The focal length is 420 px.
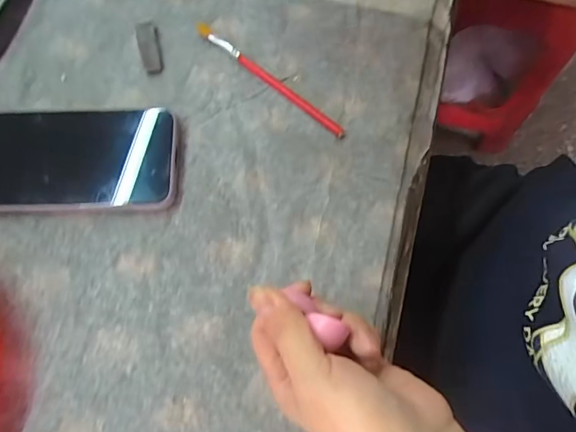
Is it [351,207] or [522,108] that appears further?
[522,108]

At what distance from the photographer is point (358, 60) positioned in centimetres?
32.4

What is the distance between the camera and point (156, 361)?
265mm

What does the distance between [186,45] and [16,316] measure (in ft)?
0.75

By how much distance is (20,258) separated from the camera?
286mm

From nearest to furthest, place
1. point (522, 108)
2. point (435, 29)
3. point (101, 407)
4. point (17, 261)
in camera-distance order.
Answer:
point (101, 407), point (17, 261), point (435, 29), point (522, 108)

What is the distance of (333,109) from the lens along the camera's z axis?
311 millimetres

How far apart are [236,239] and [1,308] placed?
0.16 metres

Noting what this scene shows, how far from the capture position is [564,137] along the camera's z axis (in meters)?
1.17

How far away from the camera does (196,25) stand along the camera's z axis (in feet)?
1.10

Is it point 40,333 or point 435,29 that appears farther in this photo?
point 435,29

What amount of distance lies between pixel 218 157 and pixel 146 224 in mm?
69

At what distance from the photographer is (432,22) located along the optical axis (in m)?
0.34

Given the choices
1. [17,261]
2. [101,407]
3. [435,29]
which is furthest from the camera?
[435,29]

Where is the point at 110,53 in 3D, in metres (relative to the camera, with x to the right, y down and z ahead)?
(-0.139, -0.127, 0.332)

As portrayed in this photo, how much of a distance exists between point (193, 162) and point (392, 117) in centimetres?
14.7

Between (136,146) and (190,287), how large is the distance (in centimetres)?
10.6

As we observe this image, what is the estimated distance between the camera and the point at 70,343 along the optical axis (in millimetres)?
269

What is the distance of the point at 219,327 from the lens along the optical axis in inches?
10.60

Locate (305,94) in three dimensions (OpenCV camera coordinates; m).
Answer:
(0.013, -0.091, 0.315)

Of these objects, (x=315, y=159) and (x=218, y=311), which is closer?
(x=218, y=311)

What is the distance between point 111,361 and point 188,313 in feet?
0.18

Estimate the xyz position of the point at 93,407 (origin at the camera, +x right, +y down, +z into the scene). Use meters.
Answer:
(-0.119, 0.117, 0.259)
